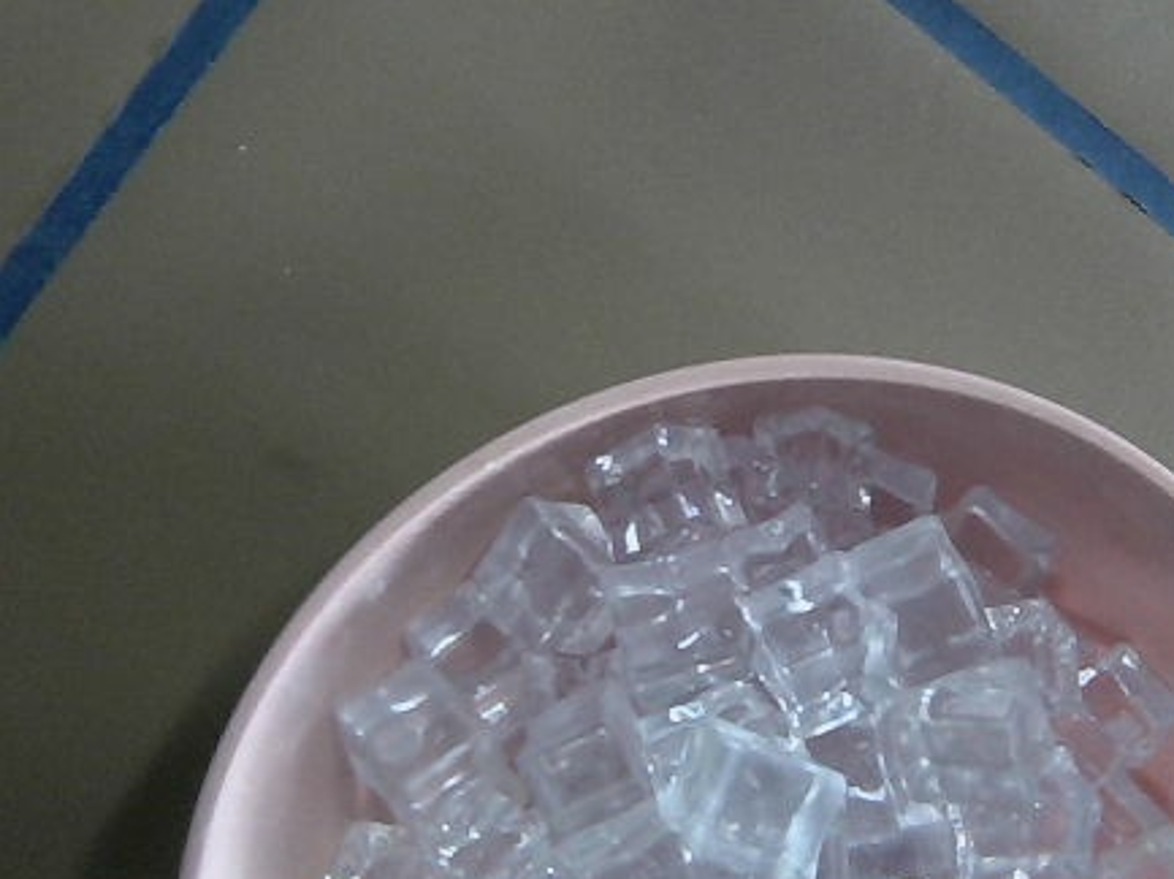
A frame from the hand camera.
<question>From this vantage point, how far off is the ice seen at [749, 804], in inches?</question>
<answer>Maybe 8.3 inches.</answer>
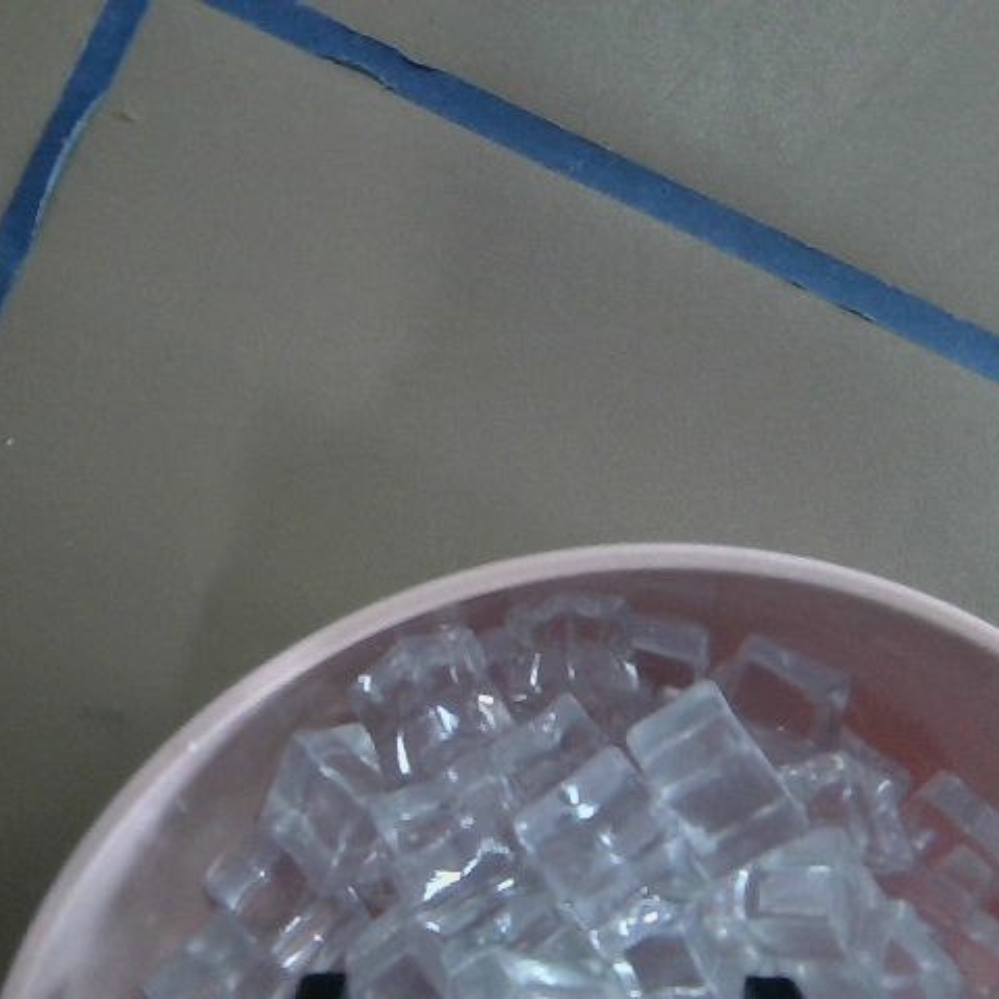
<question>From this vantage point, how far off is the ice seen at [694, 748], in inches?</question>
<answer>Maybe 6.8 inches.</answer>
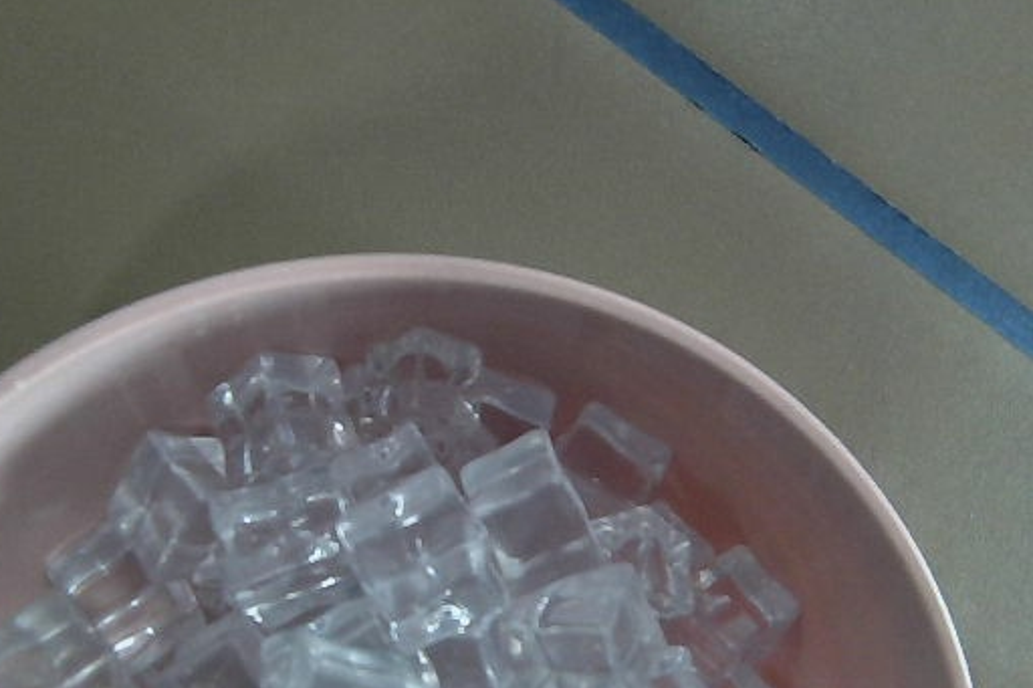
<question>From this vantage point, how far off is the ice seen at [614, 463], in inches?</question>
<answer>Maybe 8.1 inches.</answer>
